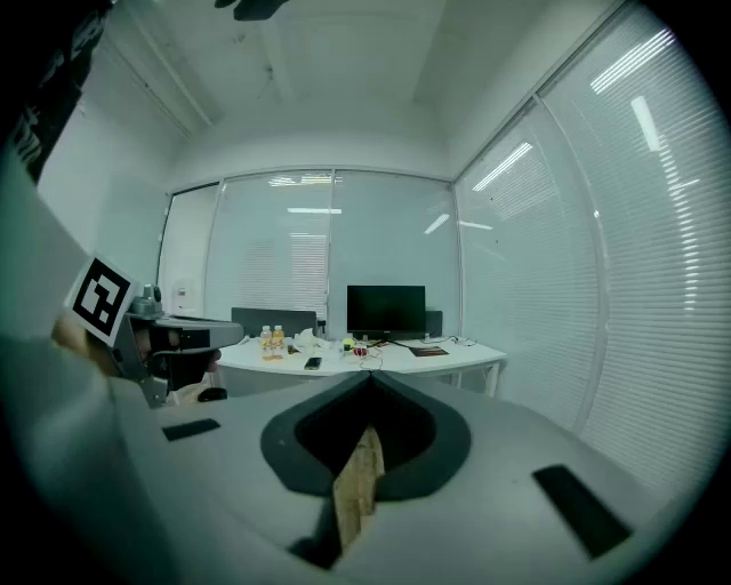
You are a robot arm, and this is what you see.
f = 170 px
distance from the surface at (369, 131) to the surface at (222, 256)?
~2.09 metres

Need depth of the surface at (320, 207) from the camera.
~1.50 metres

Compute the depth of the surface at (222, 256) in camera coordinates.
~1.40 metres

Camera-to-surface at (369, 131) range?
~1.57 metres

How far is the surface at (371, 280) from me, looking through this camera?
~1.51 metres

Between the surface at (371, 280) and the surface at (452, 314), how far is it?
~0.85 metres

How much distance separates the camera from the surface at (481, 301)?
~1.29 metres

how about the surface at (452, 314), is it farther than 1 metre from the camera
Yes

